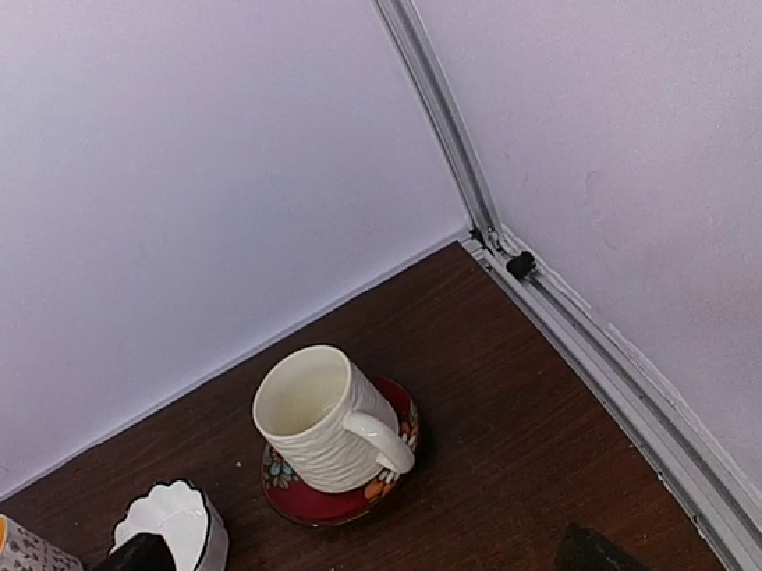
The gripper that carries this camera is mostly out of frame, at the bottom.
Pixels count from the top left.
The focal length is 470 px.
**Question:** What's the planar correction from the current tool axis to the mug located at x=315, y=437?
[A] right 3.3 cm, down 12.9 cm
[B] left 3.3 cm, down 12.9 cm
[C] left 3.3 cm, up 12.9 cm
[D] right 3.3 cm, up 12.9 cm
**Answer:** [B]

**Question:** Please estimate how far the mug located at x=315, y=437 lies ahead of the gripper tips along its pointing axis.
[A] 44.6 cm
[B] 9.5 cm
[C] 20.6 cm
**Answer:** [C]

